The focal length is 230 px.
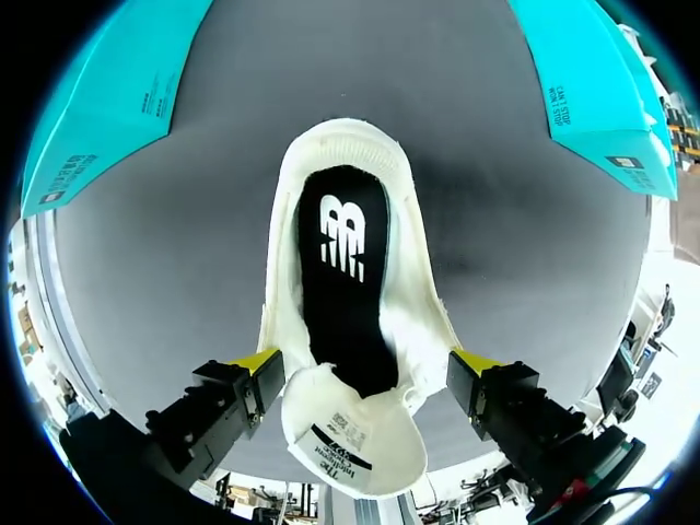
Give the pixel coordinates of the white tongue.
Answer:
[353,451]

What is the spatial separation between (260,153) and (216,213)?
6.5 cm

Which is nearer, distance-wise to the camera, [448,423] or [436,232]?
[436,232]

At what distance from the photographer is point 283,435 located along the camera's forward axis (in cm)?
26.3

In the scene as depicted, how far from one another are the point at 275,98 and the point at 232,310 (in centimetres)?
19.7

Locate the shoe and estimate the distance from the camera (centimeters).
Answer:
(351, 328), 16.0 centimeters

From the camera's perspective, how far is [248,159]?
0.512ft

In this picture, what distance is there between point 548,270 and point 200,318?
0.407 metres

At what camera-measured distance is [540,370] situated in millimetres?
286

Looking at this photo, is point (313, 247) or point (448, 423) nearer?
point (313, 247)

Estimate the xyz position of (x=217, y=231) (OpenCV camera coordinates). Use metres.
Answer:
(-0.133, -0.034, 0.171)

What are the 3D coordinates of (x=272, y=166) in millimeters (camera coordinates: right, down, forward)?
(-76, -82, 161)

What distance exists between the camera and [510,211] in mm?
193

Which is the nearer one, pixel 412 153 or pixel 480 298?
pixel 412 153

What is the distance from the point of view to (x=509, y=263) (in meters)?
0.211

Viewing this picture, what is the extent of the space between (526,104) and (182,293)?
425 millimetres

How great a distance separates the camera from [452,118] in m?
0.161

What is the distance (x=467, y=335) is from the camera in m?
0.233

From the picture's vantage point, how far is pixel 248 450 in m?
0.277
